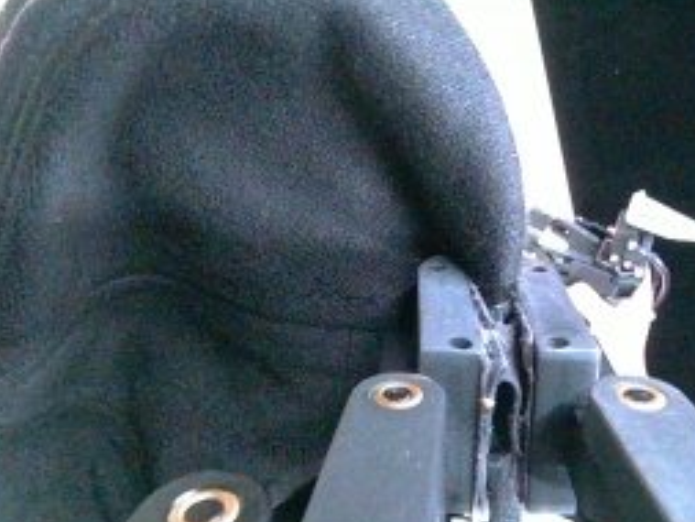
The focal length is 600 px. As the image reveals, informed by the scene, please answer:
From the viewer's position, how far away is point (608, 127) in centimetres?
122.4

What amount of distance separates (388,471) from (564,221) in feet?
1.834

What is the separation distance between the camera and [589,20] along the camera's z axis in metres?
1.217

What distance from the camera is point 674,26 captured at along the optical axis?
1.098 meters

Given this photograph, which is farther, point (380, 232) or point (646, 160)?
point (646, 160)

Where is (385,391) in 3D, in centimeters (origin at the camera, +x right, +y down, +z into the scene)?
(0.5, 1.7, 7.6)

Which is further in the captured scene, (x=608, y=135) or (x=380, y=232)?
(x=608, y=135)

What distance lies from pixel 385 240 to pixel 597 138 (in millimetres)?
1272

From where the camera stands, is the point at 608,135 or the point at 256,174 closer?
the point at 256,174

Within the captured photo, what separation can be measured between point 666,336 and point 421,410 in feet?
4.377

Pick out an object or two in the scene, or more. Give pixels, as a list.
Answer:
- cloth [221, 221]

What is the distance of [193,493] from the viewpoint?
6.1 cm

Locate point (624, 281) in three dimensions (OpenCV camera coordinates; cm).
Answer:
(25.3, 1.9, 51.4)

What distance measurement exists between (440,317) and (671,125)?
49.35 inches

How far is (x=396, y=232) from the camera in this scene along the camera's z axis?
122mm

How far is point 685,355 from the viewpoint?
118.6cm

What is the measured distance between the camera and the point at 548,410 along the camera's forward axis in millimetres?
81

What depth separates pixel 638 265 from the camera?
20.17 inches
